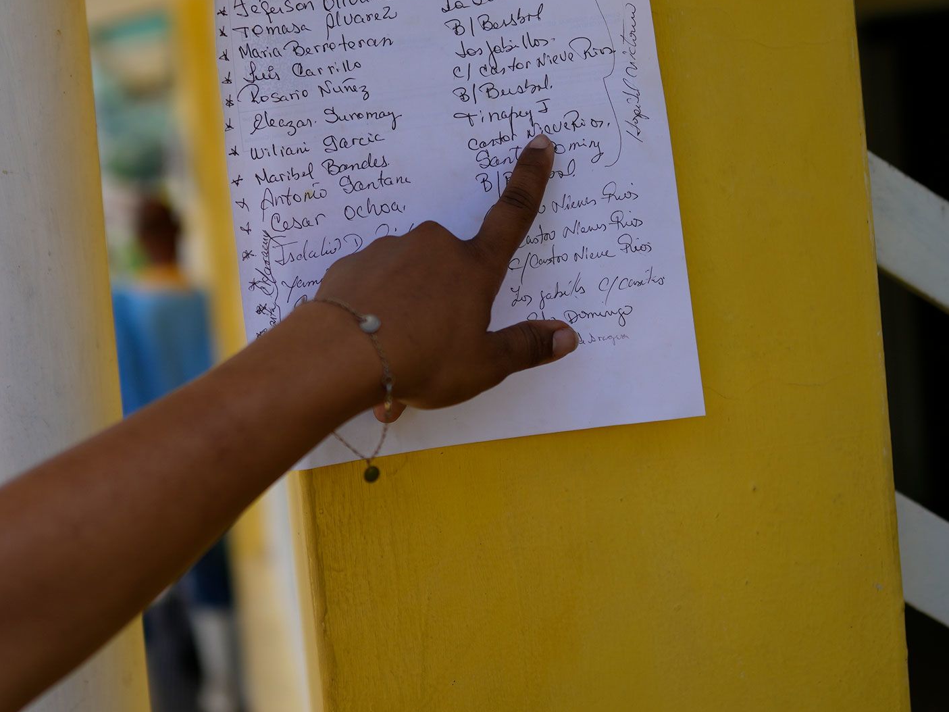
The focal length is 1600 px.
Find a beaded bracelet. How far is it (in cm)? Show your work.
Position in the image: (388, 396)
Endpoints: (358, 311), (376, 477)
Size in pixels = √((376 - 358)² + (477 - 311)²) = 167 px
Physical size ≈ 7.1 cm
Distance = focal length · physical size / size in pixels = 1600 · 7.1 / 167 = 68.0 cm
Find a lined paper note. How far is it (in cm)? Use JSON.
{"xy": [447, 115], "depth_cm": 74.8}
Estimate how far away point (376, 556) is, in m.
0.750
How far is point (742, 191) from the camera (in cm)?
76.4
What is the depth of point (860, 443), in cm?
77.3
